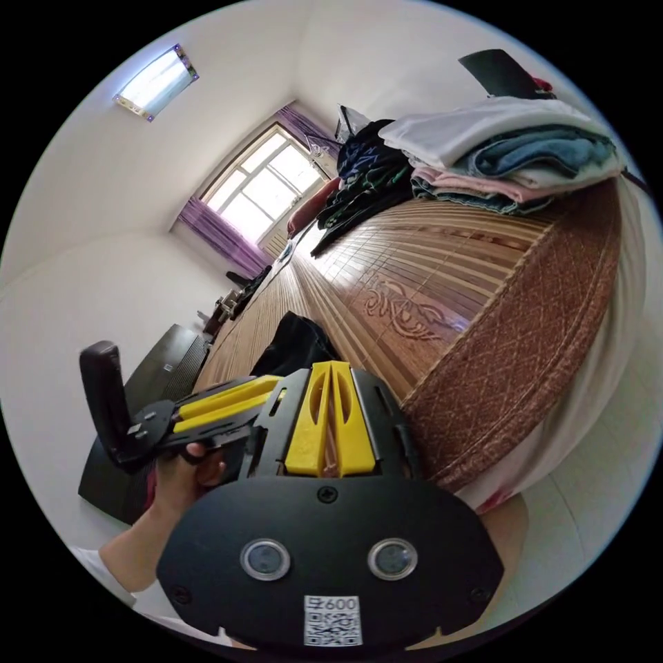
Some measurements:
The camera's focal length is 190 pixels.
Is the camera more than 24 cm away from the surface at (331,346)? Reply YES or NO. YES
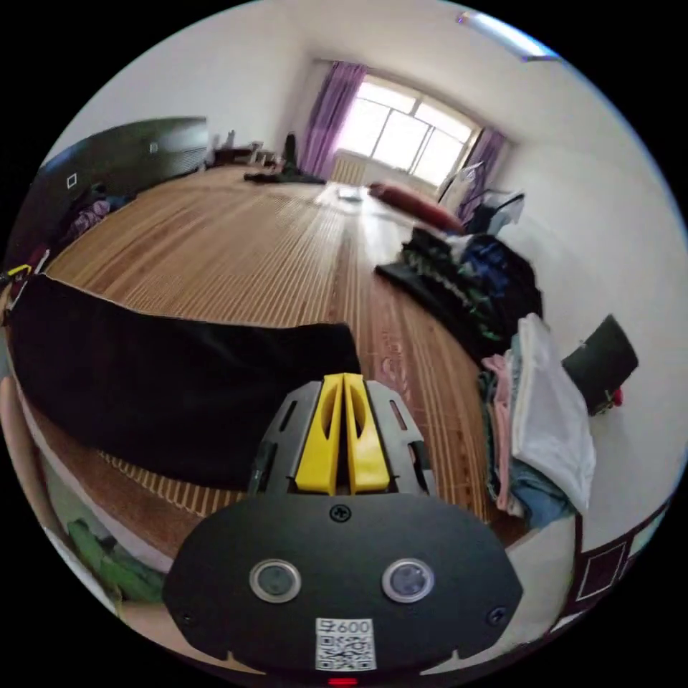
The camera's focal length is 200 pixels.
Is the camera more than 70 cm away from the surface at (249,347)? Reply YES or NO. NO
